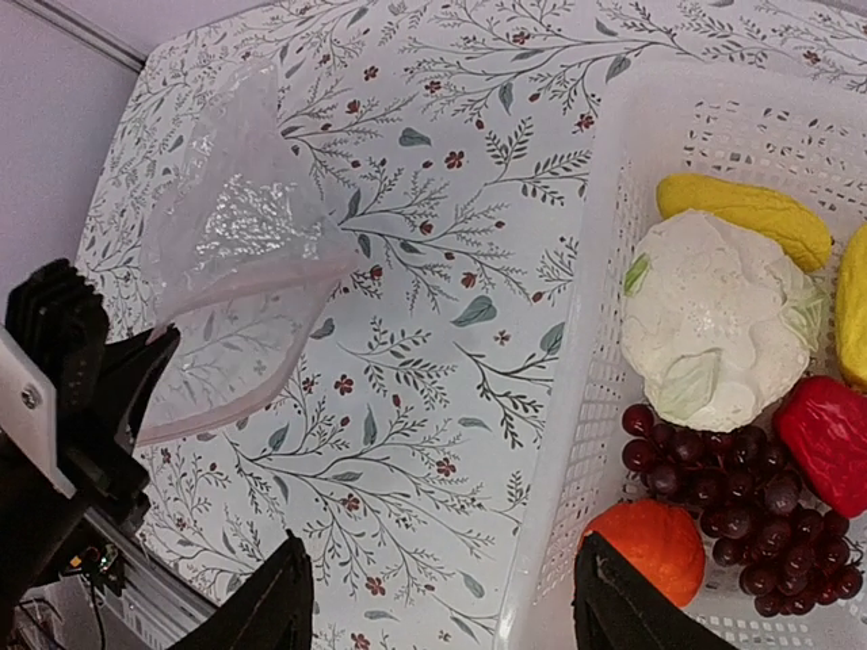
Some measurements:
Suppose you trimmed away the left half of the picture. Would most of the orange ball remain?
yes
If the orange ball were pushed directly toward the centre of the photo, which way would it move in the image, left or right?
left
